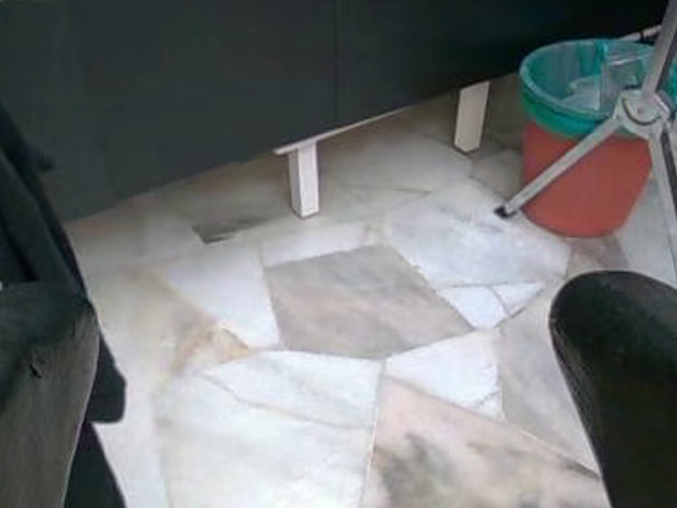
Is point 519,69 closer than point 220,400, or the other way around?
point 220,400

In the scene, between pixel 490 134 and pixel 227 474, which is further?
pixel 490 134

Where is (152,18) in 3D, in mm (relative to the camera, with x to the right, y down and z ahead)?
(-223, -281, 878)

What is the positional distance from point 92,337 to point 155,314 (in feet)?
3.441

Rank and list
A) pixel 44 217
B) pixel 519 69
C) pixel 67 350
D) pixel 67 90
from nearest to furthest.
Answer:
pixel 67 350 → pixel 44 217 → pixel 67 90 → pixel 519 69

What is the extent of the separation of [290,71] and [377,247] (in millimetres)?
344

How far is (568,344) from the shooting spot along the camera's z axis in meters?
0.100

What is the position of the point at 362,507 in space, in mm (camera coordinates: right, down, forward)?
(28, 298, 868)

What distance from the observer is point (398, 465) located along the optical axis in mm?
913

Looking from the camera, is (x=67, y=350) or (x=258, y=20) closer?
(x=67, y=350)

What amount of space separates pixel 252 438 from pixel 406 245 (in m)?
0.445

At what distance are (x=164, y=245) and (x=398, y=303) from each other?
16.10 inches

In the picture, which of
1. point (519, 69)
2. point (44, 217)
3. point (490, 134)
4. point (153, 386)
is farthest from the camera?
point (490, 134)

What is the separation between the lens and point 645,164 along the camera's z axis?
3.792 feet

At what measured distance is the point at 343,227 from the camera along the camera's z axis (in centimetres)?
127.5

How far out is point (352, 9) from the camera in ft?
3.345

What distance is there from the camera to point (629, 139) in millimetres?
1087

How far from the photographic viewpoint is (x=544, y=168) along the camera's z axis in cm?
120.8

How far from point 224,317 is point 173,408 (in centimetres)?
17.9

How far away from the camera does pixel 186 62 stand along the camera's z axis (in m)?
0.933

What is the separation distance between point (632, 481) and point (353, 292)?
41.97 inches

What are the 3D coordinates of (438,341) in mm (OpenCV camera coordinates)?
(142, 126, 1072)

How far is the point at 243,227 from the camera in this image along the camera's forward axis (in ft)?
4.187
